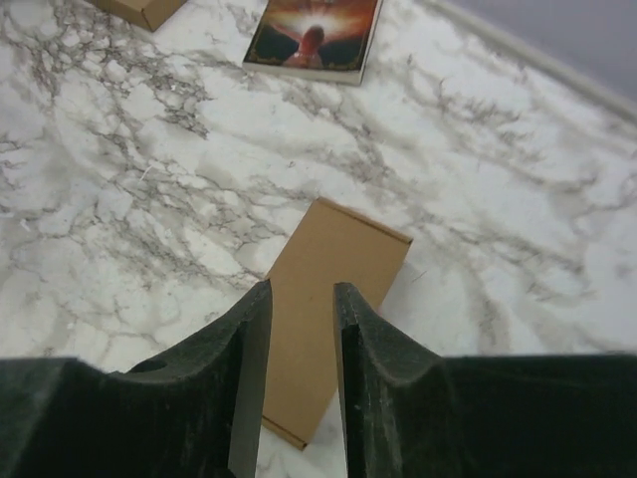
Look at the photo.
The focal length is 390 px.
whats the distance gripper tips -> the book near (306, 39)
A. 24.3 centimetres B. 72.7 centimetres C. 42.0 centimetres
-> C
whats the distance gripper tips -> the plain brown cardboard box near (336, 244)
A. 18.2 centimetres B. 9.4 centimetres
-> A
